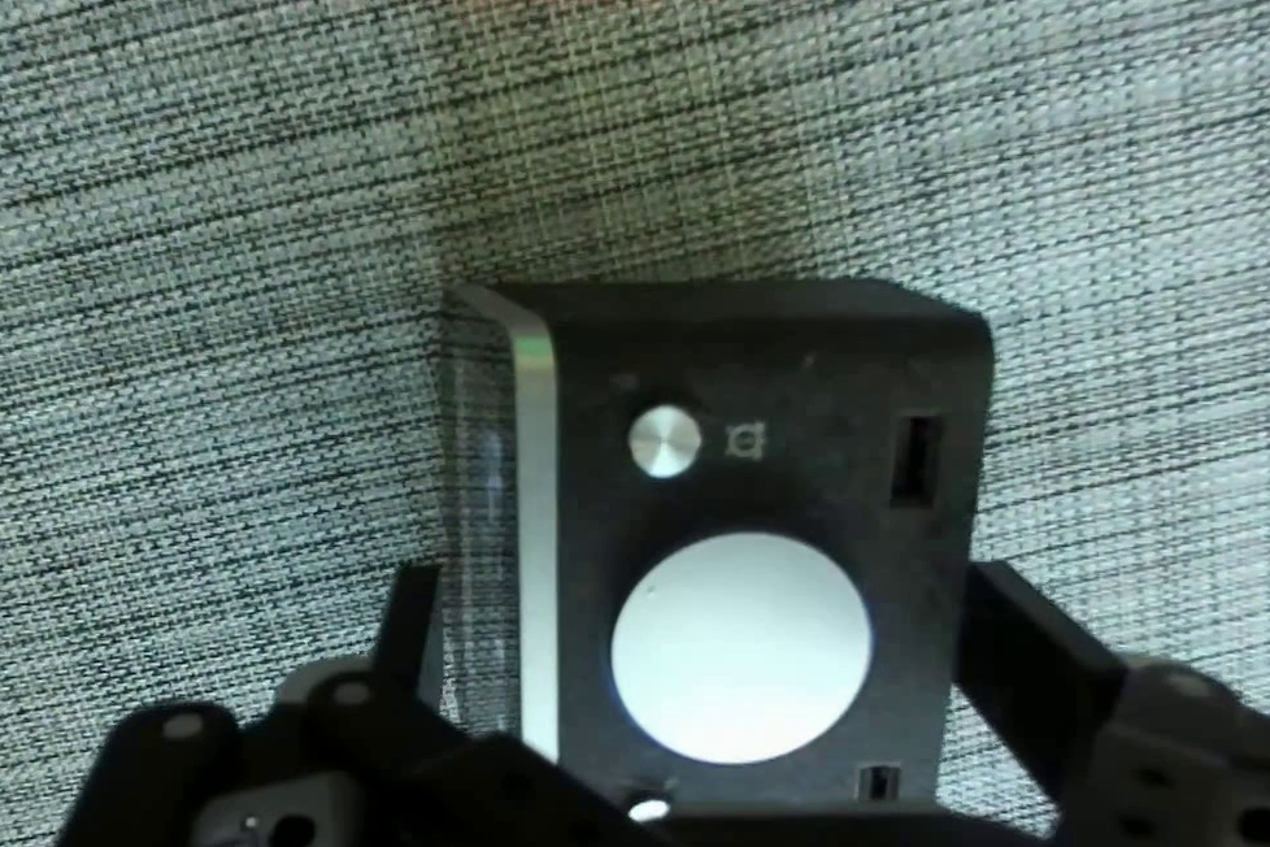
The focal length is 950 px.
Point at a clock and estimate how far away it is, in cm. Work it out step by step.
Pixel: (762, 507)
Edge pixels: (518, 549), (968, 543)
Size in pixels = √((968 - 518)² + (549 - 543)²) = 450 px
Actual size ≈ 6.8 cm
Distance from the camera = focal length · actual size / size in pixels = 950 · 6.8 / 450 = 14.4 cm
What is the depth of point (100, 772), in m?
0.10
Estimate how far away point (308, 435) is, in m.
0.20
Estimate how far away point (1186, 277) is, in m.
0.20
